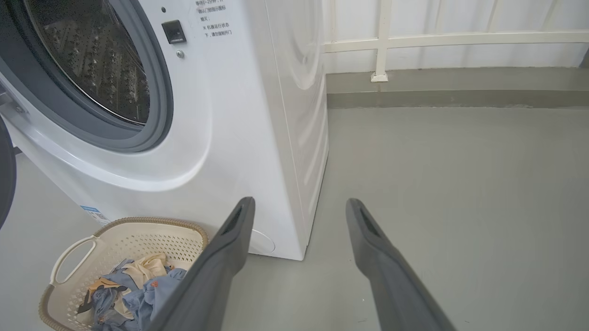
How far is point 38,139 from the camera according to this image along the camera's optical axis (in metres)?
0.420

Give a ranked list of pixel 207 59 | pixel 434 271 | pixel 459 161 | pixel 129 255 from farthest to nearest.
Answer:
pixel 459 161, pixel 129 255, pixel 434 271, pixel 207 59

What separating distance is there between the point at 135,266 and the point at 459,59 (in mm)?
1361

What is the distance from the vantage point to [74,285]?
429 millimetres

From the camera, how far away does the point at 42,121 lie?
40.0 centimetres

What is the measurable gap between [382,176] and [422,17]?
679 millimetres

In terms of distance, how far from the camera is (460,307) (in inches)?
15.74

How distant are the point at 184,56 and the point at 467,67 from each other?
1.208 m

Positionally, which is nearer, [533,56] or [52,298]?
[52,298]

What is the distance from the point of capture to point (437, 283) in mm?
435

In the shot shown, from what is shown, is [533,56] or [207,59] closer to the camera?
[207,59]

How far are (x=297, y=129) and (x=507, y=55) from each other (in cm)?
113.2

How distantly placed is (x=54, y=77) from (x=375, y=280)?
0.580 meters

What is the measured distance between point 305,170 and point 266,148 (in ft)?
0.532

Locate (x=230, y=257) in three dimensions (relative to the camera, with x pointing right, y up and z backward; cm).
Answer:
(-2.1, -3.0, -7.6)

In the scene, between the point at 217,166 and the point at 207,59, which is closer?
the point at 207,59

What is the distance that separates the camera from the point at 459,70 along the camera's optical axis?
1.013m

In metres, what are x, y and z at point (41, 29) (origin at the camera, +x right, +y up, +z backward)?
(-0.427, 0.230, -0.364)

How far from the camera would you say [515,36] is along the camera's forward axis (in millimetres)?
801

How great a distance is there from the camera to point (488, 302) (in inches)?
15.68

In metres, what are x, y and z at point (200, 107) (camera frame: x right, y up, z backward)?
(-0.120, 0.075, -0.298)

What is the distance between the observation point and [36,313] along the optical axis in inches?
19.22

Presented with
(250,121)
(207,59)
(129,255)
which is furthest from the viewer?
(129,255)
